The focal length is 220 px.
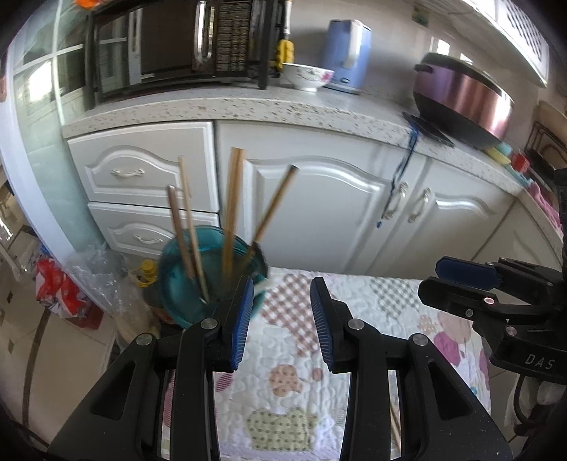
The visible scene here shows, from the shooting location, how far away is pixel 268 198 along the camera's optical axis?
19.16 inches

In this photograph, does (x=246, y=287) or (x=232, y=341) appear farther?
(x=246, y=287)

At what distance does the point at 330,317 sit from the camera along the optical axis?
8.3 cm

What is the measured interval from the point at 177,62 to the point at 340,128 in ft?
1.269

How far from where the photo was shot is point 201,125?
34.7cm

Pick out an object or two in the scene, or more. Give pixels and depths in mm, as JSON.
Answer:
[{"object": "quilted cloth", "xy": [284, 355], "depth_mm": 282}]

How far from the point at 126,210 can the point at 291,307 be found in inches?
19.64

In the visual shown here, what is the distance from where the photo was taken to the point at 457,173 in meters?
0.377

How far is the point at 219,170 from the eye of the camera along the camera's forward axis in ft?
1.446

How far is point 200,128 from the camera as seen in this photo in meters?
0.349

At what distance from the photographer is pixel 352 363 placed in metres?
0.063

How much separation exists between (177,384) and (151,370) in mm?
13

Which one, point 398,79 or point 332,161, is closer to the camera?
point 332,161

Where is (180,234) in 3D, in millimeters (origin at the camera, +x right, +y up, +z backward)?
(-112, -4, -229)

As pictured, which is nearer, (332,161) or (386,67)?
(332,161)

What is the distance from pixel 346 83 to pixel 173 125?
0.489 m

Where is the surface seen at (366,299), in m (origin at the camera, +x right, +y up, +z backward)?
(0.154, -0.121, -0.359)

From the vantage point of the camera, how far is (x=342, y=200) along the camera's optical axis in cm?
47.1
